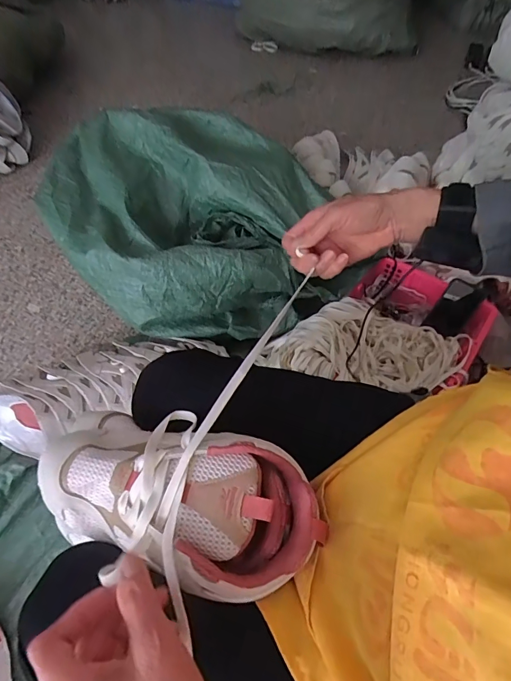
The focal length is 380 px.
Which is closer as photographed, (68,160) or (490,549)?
(490,549)

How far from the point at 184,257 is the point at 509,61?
1.952 feet

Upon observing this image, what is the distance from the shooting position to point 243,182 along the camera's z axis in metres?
0.736

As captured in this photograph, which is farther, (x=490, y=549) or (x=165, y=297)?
(x=165, y=297)

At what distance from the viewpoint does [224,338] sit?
0.816 metres

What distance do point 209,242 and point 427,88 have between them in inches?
31.46

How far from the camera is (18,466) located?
723 millimetres

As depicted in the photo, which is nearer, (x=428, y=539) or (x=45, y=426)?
(x=428, y=539)

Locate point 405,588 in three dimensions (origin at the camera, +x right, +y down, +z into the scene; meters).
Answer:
(0.093, 0.153, 0.237)

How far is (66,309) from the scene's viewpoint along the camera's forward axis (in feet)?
3.088

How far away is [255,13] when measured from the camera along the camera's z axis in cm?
107.5

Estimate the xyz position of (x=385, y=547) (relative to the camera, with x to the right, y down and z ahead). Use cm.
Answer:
(9.7, 15.3, 28.5)

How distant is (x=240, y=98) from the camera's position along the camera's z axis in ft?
3.617

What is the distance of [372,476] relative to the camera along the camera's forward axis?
326 millimetres

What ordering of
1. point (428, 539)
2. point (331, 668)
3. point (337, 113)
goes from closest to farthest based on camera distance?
point (428, 539), point (331, 668), point (337, 113)

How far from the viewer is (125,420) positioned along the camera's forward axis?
0.414 metres

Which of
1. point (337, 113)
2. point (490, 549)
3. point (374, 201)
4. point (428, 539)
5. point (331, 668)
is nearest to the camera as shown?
point (490, 549)

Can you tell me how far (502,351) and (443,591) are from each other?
76.7cm

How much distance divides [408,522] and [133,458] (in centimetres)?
21.7

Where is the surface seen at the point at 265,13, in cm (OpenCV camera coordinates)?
(2.8, -88.6, 104.2)

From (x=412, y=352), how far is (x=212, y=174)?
51.9 centimetres

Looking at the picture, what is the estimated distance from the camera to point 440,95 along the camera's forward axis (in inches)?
41.95

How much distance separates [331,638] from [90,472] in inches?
8.68
